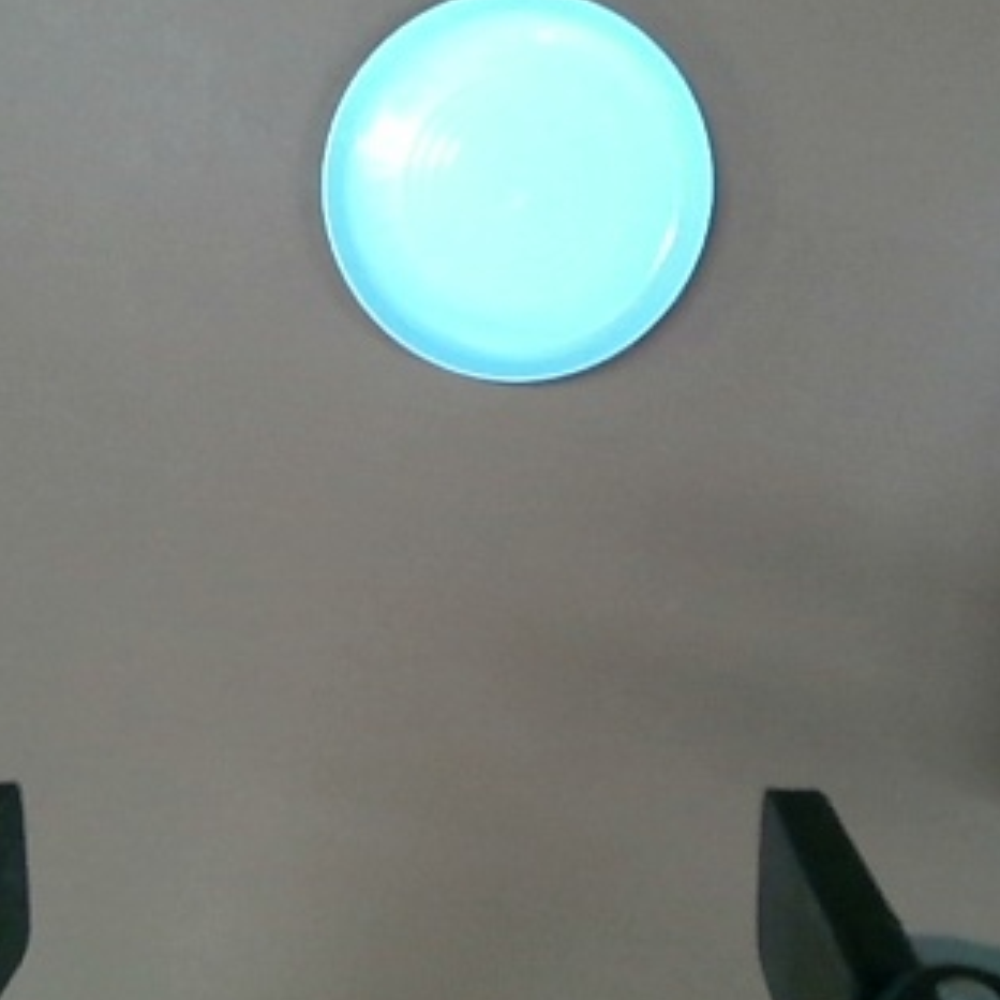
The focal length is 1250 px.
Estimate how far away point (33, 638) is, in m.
0.642
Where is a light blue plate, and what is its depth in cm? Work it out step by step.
Pixel: (522, 181)
Edges: (322, 157), (710, 212)
Span in the image = sqrt((710 - 322)^2 + (212 - 157)^2) = 392 px
Real span ≈ 18.8 cm
Distance from the camera = focal length * real span / span in the image = 1250 * 18.8 / 392 = 59.9 cm
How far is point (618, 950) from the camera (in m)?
0.643
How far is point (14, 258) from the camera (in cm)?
62.5
